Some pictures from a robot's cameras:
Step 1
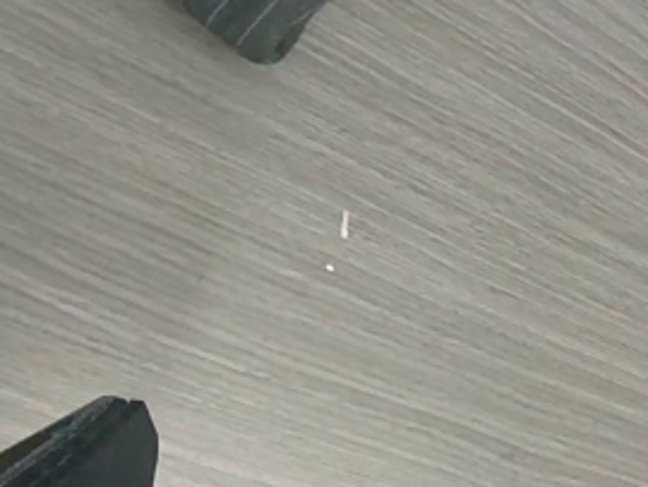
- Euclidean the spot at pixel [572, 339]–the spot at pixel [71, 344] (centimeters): 21
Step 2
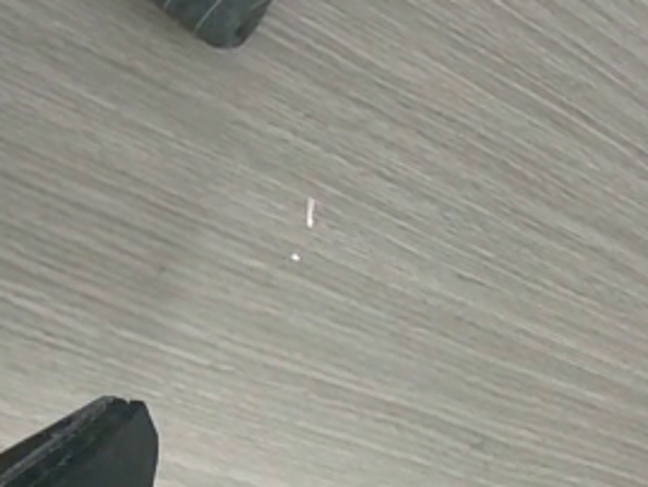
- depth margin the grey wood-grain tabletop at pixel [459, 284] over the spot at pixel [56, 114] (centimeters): 6
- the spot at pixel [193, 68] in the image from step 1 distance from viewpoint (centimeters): 35
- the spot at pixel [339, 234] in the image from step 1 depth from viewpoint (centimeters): 37
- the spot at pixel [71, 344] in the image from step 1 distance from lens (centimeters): 33
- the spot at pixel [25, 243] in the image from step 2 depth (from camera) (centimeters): 32
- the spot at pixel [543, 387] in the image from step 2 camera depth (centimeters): 40
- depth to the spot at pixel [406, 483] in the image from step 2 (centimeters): 37
